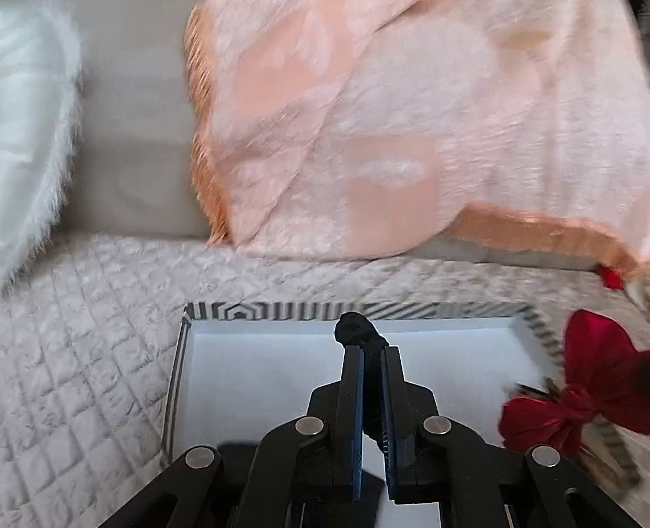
Q: quick q: the peach fringed blanket at x=401, y=88 farther from cam than the striped box at x=268, y=311?
A: yes
Q: Can you tell how far the point at x=180, y=333 is from the camera (cm)? Digits only.
A: 23.9
Q: How far does the camera sit from the point at x=138, y=283 (cm)? Digits only.
A: 33.4
Q: Depth of the point at x=399, y=124 from the viewer (cm)? Digits only.
A: 35.3
Q: The point at x=109, y=289 or the point at x=170, y=202, which one's closer?
A: point at x=109, y=289
Q: quick check: the point at x=420, y=523 or the point at x=462, y=45 closer to cam?
A: point at x=420, y=523
Q: How much is the distance from the striped box at x=268, y=311 to the point at x=462, y=45 (cm)? Digits only.
A: 38.5
